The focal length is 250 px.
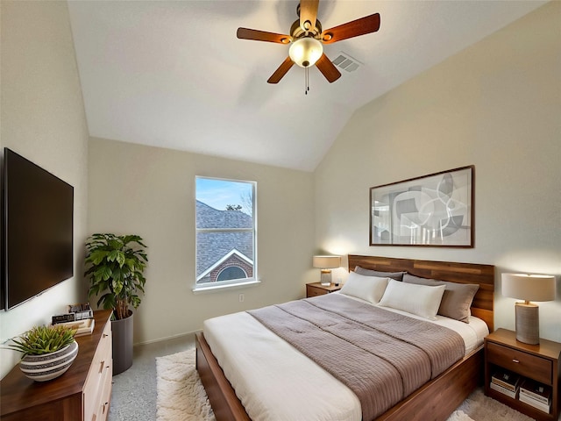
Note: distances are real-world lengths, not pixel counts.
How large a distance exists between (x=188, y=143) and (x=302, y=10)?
2.31 metres

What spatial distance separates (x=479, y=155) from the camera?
2611 millimetres

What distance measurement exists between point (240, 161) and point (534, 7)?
11.8 feet

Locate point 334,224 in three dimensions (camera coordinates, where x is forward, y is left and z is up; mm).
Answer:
(4336, -937, -236)

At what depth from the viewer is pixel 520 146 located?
7.73 ft

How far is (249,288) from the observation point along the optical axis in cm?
404

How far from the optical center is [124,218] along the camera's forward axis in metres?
3.17

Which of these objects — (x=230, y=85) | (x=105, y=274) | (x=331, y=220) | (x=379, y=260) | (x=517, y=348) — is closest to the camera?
(x=517, y=348)

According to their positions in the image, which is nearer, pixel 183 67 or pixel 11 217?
pixel 11 217

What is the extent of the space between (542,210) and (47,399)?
3586mm

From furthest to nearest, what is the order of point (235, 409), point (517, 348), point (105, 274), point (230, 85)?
point (230, 85) > point (105, 274) > point (517, 348) > point (235, 409)

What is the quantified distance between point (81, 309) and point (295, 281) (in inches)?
124

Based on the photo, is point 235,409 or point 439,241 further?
point 439,241

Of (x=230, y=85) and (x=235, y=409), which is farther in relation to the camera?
(x=230, y=85)

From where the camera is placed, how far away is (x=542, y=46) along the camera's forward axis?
2.23 m

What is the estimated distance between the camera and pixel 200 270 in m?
3.75

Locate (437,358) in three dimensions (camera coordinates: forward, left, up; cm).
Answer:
(185, -117, -110)

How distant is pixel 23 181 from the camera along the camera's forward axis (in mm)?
1247

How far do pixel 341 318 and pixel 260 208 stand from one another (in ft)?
7.46

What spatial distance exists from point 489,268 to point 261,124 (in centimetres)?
317

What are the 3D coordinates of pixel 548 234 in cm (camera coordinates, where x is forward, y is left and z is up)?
(218, -234, -21)

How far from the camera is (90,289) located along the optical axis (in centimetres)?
263

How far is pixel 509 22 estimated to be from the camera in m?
2.39
